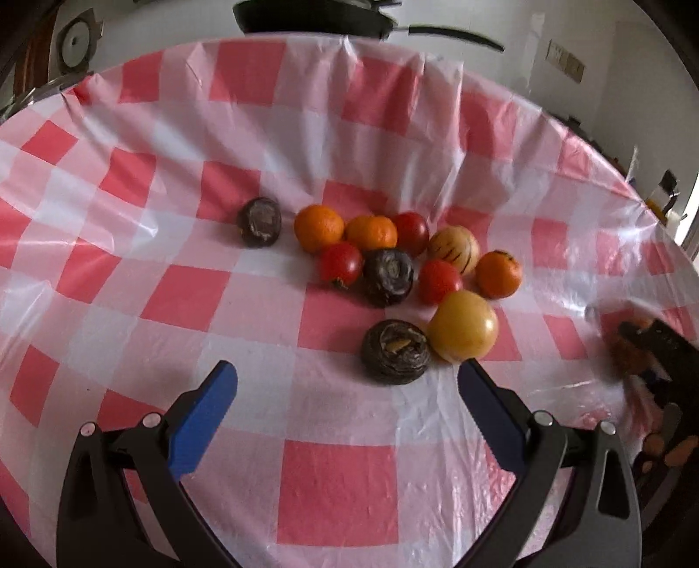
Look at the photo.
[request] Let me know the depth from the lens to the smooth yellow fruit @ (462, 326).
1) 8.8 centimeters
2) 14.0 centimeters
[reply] 2
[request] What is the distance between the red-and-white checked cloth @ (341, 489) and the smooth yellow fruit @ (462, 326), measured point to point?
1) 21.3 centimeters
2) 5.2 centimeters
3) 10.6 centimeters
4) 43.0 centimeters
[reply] 3
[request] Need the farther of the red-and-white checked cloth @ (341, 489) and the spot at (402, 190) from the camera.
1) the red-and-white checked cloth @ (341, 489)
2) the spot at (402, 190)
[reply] 2
